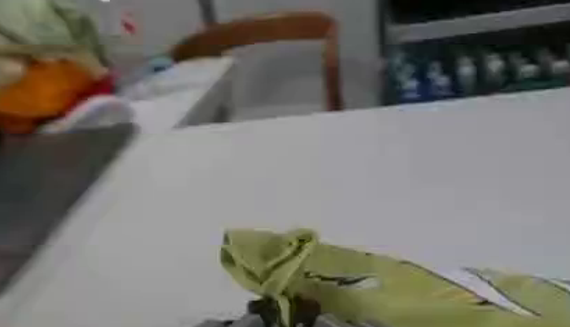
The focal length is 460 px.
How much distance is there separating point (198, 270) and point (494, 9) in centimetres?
111.9

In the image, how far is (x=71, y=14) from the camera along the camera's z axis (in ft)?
2.689

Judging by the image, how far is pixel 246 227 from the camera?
38.7 cm

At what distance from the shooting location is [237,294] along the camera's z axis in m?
0.316

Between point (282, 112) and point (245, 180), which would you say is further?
point (282, 112)

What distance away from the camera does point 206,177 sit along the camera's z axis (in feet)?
1.589

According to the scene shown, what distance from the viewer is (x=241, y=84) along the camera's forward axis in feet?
6.461

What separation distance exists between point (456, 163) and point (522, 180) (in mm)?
58

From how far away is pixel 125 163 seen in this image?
21.82 inches

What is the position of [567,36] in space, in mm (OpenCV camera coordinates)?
(799, -356, 1373)

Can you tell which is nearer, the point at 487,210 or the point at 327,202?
the point at 487,210

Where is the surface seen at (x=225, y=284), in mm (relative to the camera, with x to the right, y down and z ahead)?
(-43, 88, 326)

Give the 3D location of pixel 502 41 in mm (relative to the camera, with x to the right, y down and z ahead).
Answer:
(629, -352, 1395)

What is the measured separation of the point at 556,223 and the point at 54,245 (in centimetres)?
41.4

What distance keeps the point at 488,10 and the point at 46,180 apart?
1097 mm

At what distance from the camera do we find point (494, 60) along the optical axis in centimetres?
128.7

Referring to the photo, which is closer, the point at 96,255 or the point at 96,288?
the point at 96,288

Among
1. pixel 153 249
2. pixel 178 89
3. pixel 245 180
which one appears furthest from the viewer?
pixel 178 89

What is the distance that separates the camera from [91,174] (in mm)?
513

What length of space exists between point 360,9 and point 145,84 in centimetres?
115.7

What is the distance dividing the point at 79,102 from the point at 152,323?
0.630 metres

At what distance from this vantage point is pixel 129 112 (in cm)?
71.9

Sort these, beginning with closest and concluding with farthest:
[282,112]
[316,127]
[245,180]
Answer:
[245,180] < [316,127] < [282,112]
